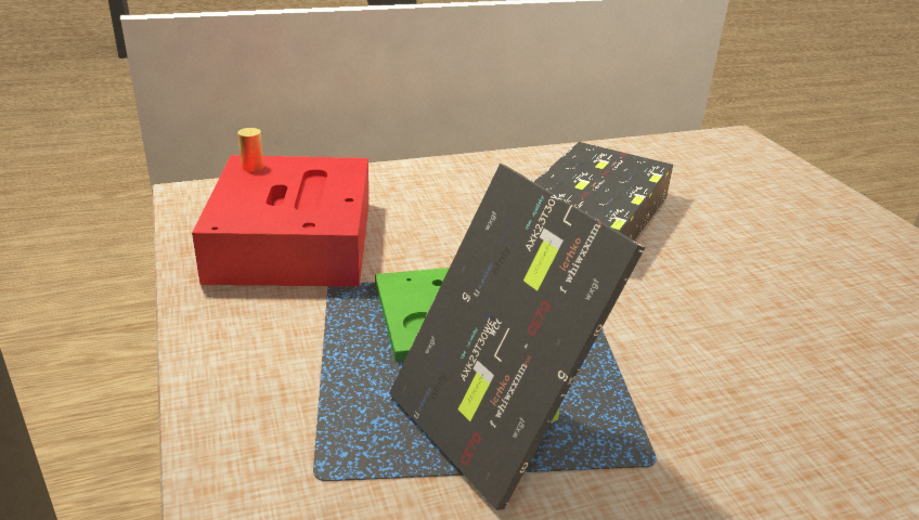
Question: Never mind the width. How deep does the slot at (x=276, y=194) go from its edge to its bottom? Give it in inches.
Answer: 0.7

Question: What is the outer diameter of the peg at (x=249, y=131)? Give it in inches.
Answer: 1.0

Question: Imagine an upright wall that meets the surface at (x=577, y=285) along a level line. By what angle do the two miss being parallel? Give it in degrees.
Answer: 28

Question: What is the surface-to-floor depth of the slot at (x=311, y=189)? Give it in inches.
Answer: 0.3

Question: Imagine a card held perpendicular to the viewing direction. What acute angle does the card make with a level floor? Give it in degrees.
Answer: 58

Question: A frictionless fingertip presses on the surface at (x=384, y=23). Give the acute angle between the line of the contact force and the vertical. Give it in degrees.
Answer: 90

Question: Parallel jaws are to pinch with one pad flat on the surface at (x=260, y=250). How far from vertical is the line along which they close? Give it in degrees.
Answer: 90

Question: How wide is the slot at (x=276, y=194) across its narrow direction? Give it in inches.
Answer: 0.8

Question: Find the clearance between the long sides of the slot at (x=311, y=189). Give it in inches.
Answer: 1.1

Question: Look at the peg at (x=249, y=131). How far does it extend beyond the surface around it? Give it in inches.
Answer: 1.8

